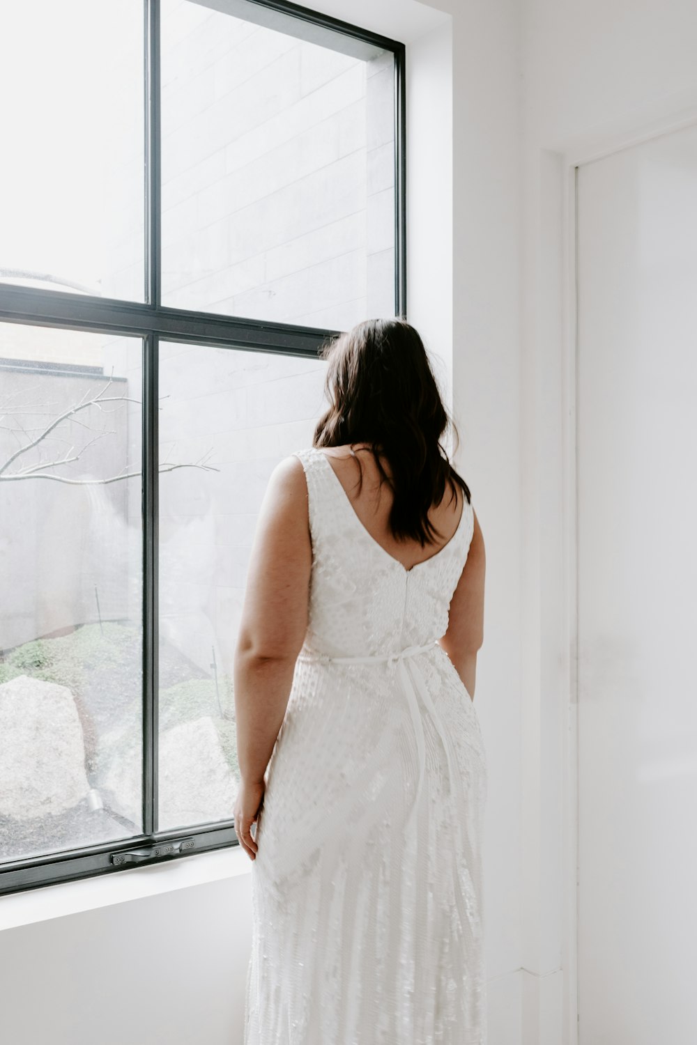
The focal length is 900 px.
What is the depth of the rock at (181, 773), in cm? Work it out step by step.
Edges: (103, 785), (237, 785)
Physical size ≈ 28.9 cm
Apparent size = 237 - 103 = 134 px
Distance = focal length · physical size / apparent size = 900 · 28.9 / 134 = 194.1 cm
